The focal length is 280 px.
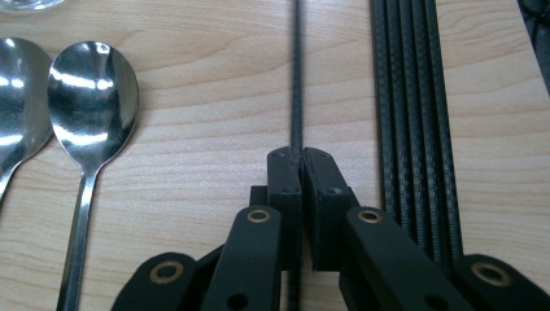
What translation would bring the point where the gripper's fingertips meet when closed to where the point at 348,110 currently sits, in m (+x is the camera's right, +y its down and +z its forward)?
(0.025, -0.027, 0.014)

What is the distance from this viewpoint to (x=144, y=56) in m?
0.137

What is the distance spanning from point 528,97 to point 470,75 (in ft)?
0.089

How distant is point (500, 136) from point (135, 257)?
159mm

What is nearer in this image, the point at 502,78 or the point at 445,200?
the point at 445,200

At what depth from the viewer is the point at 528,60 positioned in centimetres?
13.8

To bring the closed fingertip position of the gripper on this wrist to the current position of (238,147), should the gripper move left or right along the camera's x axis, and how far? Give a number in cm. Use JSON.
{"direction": "left", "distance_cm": 2.4}

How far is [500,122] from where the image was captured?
125 millimetres

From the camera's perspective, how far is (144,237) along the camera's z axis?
107mm

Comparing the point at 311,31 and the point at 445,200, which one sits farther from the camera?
the point at 311,31

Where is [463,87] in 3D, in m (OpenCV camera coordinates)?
(0.090, -0.032, 0.132)

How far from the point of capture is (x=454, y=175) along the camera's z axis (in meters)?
0.113

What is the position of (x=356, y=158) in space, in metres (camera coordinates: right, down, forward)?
(0.035, 0.001, 0.119)

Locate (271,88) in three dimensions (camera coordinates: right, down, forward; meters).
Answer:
(-0.001, -0.031, 0.131)

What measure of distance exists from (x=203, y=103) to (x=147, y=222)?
5.6 cm

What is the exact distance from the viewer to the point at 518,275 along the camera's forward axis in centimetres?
5.3

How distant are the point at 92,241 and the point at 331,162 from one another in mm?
94

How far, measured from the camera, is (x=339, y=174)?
81 millimetres

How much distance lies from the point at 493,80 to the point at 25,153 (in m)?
0.210

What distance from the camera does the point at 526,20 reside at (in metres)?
0.148

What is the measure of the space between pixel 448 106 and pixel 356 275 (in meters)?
0.099

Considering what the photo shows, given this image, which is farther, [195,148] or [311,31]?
[311,31]

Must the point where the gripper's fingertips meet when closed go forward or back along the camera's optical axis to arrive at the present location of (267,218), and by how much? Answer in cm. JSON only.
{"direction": "back", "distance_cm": 4.3}

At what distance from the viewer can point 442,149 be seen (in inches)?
4.59

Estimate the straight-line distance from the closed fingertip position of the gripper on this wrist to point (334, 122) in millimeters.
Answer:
30
